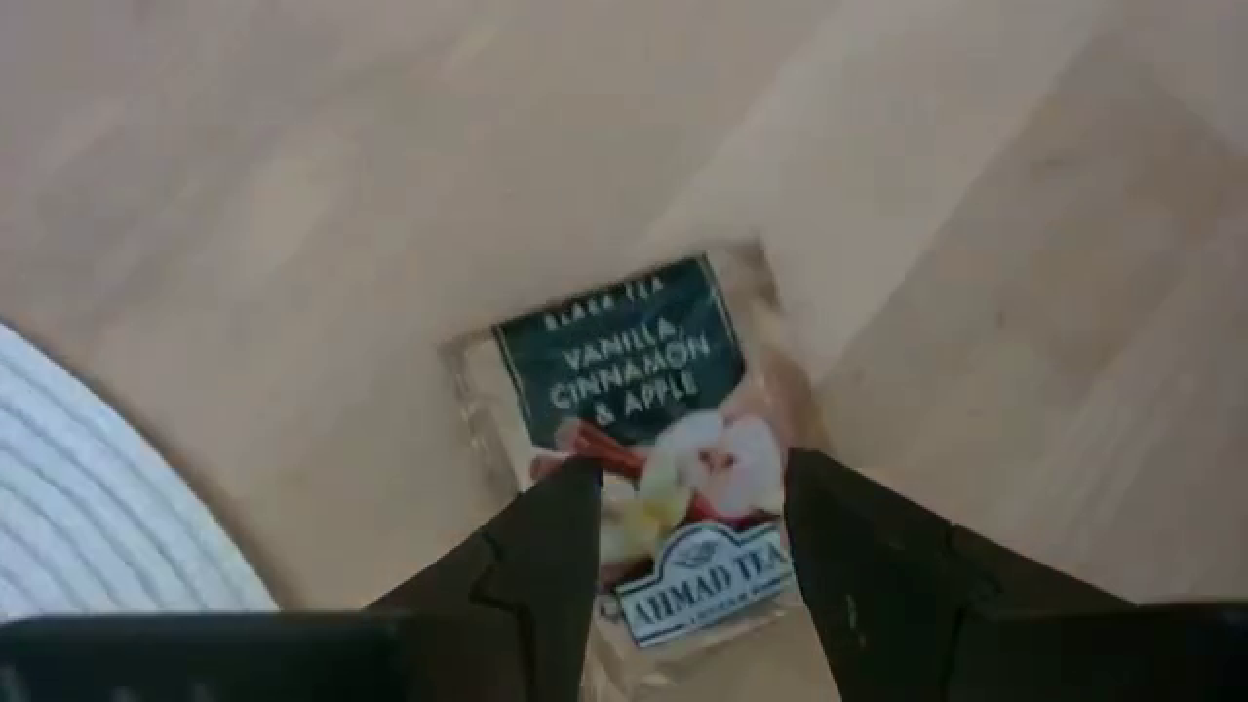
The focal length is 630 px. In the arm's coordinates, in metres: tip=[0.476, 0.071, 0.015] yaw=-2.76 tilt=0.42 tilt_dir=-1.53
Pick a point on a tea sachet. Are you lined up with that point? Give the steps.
Tea sachet: at (654, 459)
Where the gripper would land: (679, 462)
Gap right in the picture ≈ -0.004 m
Gap up in the picture ≈ 0.001 m
Picture right, in the arm's axes = (cos(yaw), sin(yaw)) = (cos(-2.76), sin(-2.76)) = (-0.928, -0.372)
Picture up, in the arm's axes = (-sin(yaw), cos(yaw)) = (0.372, -0.928)
Move = gap right · picture right + gap up · picture up = -0.004 · (-0.928, -0.372) + 0.001 · (0.372, -0.928) = (0.004, 0.001) m
New position = tip + move = (0.476, 0.071) + (0.004, 0.001) = (0.480, 0.072) m
Distance to move = √(0.004² + 0.001²) = 0.004 m
Lined up (within 0.02 m)? 0.004 < 0.02, so yes
